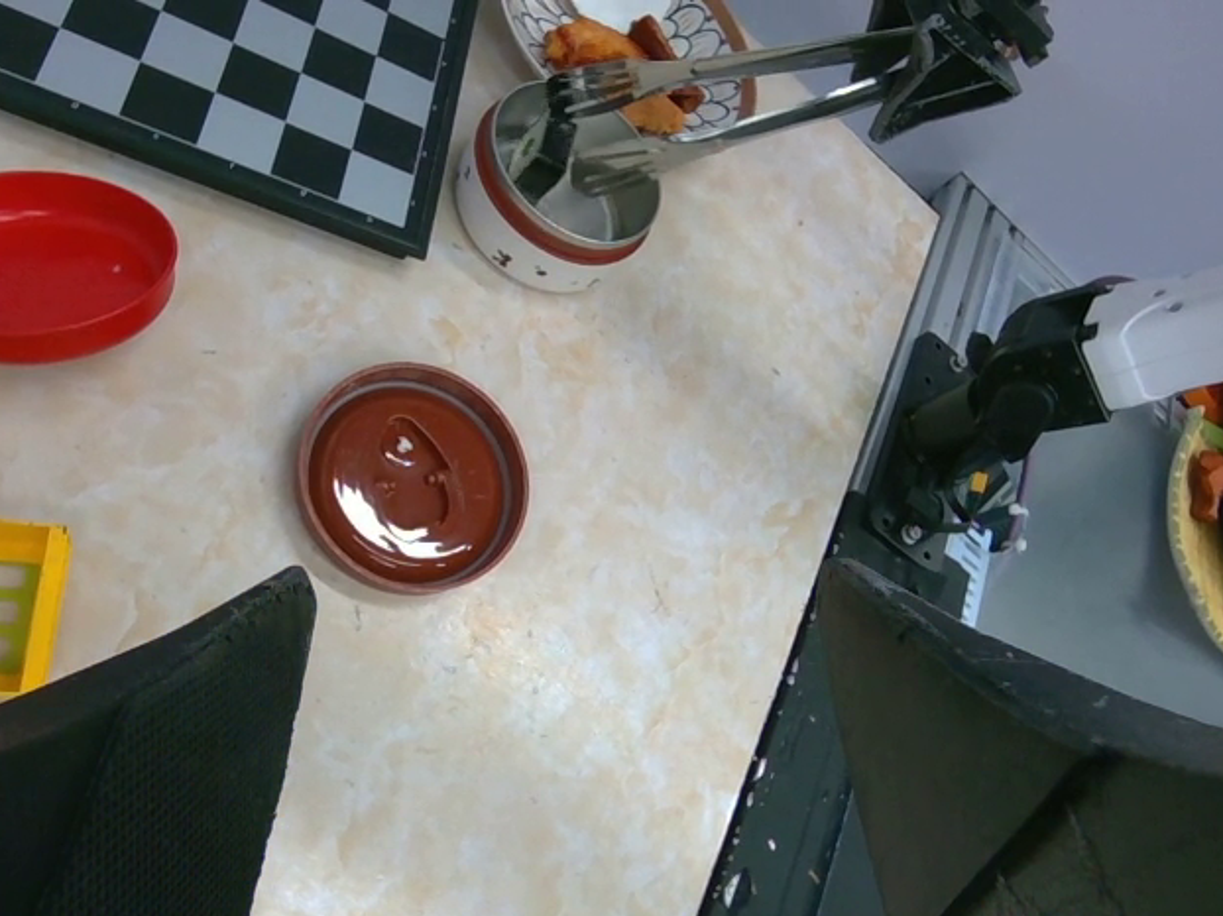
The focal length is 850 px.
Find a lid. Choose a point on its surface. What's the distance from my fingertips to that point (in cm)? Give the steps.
Where the fingertips would meet: pixel (570, 582), depth ≈ 14.9 cm
Lid: pixel (407, 466), depth ≈ 42.8 cm
Forward = object depth - fingertip depth = 42.8 - 14.9 = 27.9 cm
Right of the fingertips ≈ -8.2 cm
Down from the fingertips ≈ -2.2 cm
Total distance = √(forward² + right² + down²) = √(27.9² + (-8.2)² + (-2.2)²) = 29.2 cm
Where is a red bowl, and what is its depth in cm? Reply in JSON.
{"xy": [20, 256], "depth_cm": 37.0}
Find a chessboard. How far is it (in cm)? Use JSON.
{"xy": [282, 99], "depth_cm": 44.5}
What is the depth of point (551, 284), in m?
0.498
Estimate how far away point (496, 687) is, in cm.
42.0
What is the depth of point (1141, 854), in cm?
6.6
